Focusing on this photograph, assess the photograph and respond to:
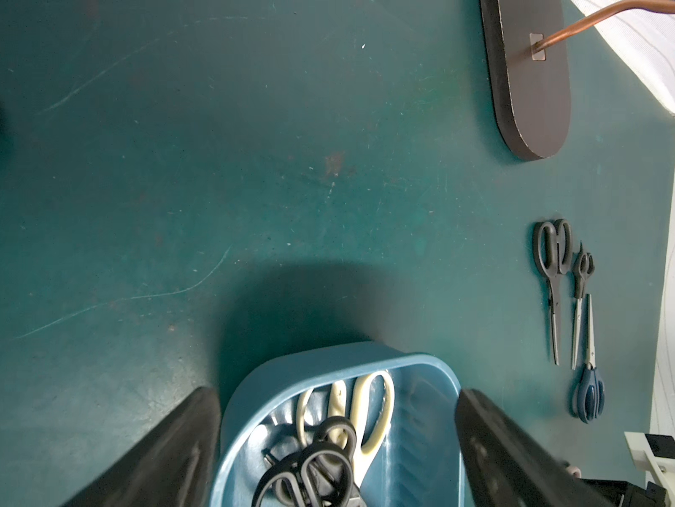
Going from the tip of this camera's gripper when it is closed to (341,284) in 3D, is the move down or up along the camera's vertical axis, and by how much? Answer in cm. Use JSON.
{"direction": "up", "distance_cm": 2.6}

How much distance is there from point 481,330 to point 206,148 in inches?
11.73

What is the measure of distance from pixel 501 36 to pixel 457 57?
0.047m

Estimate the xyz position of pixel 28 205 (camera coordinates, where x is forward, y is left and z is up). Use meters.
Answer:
(0.142, 0.156, 0.023)

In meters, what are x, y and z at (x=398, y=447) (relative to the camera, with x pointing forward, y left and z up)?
(0.241, -0.051, -0.152)

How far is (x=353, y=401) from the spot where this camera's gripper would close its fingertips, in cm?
13.6

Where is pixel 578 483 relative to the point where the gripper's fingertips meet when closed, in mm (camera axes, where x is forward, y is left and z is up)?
(-35, -51, 2)

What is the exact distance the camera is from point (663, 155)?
1.658 feet

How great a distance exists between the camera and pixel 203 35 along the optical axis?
0.173m

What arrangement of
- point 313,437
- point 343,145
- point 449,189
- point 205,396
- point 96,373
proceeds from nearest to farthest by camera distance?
point 205,396 < point 96,373 < point 313,437 < point 343,145 < point 449,189

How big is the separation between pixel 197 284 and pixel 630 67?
0.670m

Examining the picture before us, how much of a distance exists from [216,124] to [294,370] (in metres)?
0.149

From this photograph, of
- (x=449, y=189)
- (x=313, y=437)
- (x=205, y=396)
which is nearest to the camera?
(x=205, y=396)

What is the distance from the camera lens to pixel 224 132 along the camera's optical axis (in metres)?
0.181

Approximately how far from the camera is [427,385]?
0.212 metres

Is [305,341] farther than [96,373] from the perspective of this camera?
Yes

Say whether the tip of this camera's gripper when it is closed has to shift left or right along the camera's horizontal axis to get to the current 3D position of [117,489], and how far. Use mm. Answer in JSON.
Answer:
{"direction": "left", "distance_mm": 43}

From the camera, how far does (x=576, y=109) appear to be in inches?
14.47

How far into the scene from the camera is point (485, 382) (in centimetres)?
30.5

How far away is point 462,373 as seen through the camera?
0.289 m

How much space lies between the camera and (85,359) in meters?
0.156

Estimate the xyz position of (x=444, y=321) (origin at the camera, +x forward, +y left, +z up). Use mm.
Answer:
(274, -103, -61)

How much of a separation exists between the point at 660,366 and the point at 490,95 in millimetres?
599

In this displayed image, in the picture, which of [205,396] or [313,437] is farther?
[313,437]

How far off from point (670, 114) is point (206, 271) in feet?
2.678

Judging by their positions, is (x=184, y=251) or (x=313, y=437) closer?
(x=184, y=251)

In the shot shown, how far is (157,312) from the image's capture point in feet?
0.556
